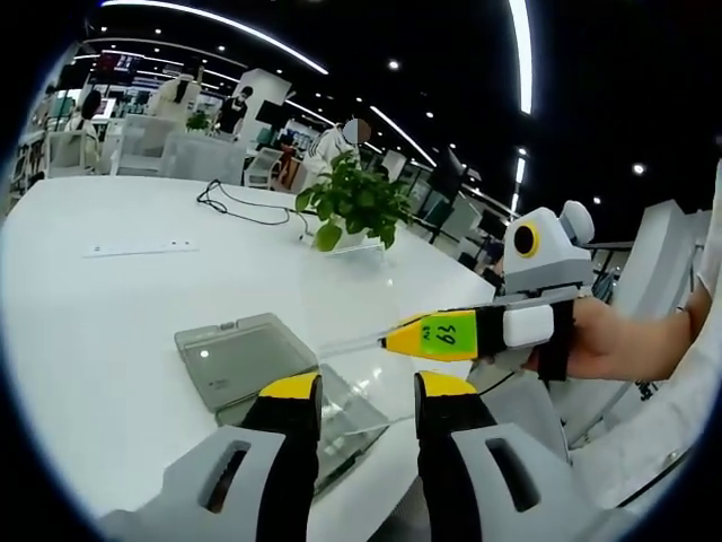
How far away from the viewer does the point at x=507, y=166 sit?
161.5 inches

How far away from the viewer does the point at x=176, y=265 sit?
13.6 inches

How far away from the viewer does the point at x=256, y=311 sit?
14.6 inches

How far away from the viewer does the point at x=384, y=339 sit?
4.8 inches

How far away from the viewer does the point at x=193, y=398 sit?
7.3 inches

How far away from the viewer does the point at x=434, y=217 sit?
79.1 inches

